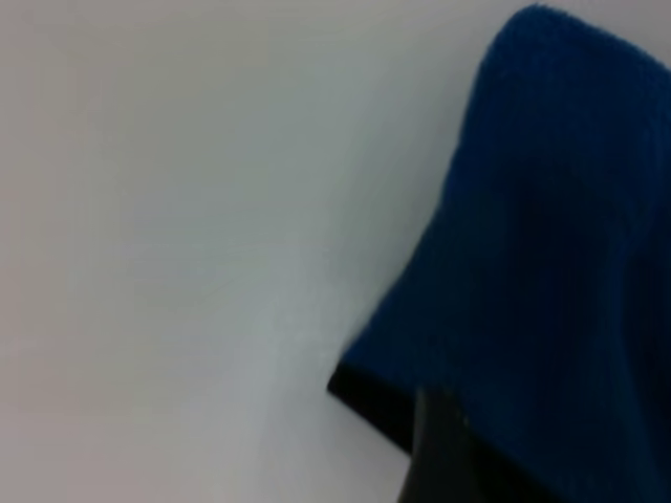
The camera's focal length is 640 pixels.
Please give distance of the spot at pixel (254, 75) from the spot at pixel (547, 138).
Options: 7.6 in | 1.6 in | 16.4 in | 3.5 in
3.5 in

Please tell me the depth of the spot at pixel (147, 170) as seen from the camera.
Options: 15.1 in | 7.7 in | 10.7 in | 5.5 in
7.7 in

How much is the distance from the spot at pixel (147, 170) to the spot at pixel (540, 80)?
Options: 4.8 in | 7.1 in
4.8 in

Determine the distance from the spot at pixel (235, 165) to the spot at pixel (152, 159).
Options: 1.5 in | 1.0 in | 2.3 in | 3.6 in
1.0 in

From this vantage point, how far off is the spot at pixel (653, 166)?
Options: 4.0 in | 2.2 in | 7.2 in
7.2 in

